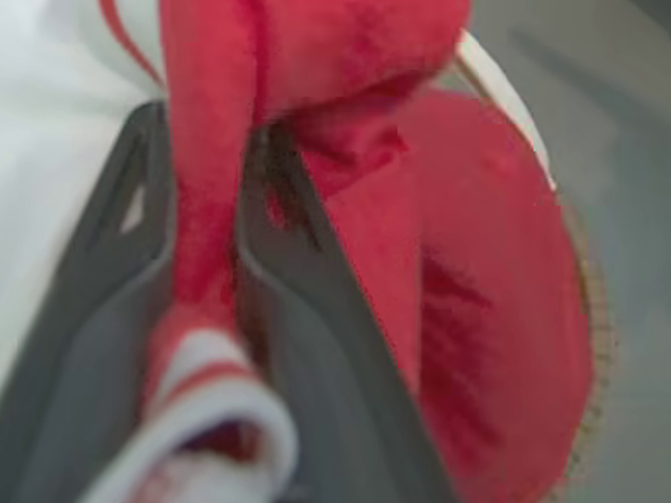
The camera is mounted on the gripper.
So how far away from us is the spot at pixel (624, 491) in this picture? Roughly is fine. 44 centimeters
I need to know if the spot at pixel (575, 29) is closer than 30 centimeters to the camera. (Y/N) N
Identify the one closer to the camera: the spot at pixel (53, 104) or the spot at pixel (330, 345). the spot at pixel (330, 345)
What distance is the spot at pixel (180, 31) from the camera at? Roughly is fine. 9 centimeters
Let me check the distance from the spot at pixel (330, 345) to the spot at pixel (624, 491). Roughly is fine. 40 centimeters
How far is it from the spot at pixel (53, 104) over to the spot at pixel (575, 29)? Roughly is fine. 43 centimeters
